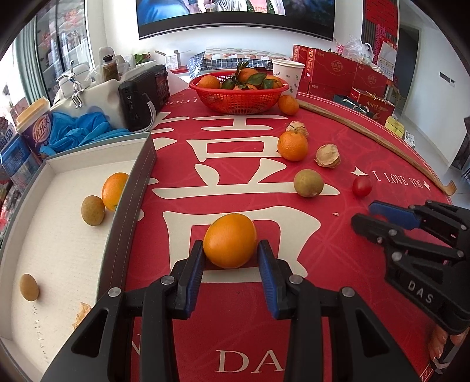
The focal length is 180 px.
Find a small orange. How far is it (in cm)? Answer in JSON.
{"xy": [229, 240], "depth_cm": 10.3}
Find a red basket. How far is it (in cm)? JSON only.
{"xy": [238, 100], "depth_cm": 22.9}
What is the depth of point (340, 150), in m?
0.212
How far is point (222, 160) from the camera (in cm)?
19.2
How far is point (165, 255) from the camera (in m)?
0.126
